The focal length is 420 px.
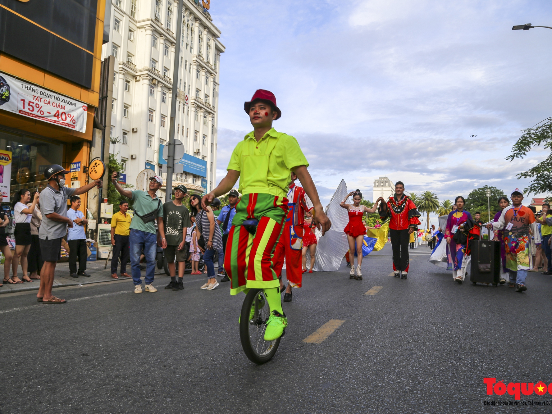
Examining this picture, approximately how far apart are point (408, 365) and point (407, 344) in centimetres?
58

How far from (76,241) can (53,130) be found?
553 centimetres

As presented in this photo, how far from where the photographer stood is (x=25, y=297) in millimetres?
6200

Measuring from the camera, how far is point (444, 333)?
4.09m

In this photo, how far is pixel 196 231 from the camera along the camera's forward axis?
32.4 ft

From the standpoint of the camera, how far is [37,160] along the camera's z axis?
532 inches

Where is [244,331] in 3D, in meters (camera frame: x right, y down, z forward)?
(-0.22, 0.86, 2.86)

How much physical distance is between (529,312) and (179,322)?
169 inches

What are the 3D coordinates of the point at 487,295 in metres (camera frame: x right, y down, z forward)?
(3.37, 1.42, 6.74)

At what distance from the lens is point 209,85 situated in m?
54.6

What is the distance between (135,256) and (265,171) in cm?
442

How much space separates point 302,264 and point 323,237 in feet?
3.99

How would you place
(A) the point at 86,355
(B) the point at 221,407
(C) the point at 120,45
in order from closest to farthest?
1. (B) the point at 221,407
2. (A) the point at 86,355
3. (C) the point at 120,45

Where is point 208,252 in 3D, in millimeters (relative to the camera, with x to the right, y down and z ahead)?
(-1281, 866, 7830)

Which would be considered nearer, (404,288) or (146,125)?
(404,288)

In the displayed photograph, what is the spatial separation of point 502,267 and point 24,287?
882 centimetres

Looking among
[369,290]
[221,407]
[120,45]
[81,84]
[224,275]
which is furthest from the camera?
[120,45]

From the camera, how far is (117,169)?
2860 centimetres

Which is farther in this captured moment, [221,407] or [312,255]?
[312,255]

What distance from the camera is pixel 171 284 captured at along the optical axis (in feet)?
24.1

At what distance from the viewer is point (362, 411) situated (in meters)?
2.31

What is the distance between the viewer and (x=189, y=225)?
7558 mm

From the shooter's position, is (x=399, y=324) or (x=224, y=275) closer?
(x=399, y=324)
